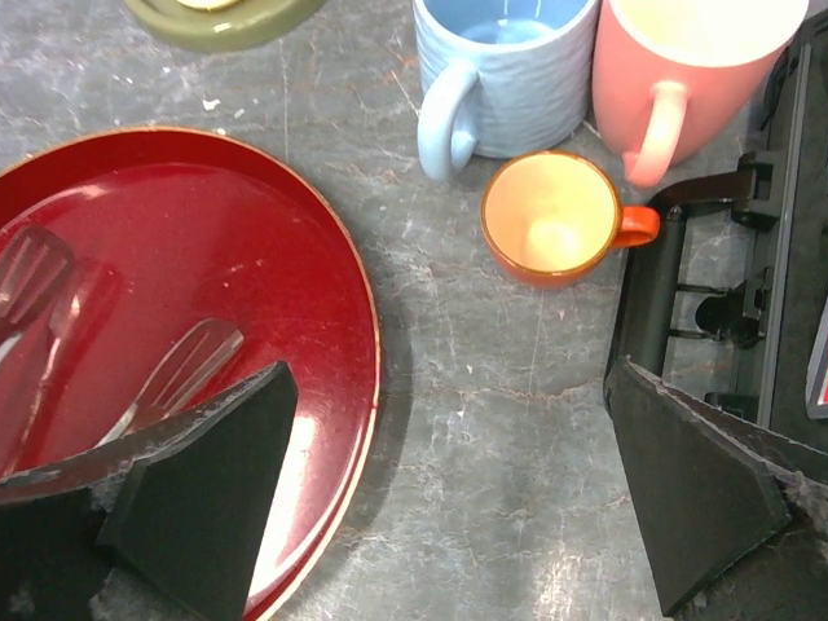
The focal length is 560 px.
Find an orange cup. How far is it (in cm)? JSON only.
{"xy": [556, 216], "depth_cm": 26.6}
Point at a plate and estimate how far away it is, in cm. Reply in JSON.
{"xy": [206, 236], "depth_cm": 33.1}
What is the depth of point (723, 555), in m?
0.087
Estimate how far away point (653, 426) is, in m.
0.117
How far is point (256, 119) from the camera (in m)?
0.357
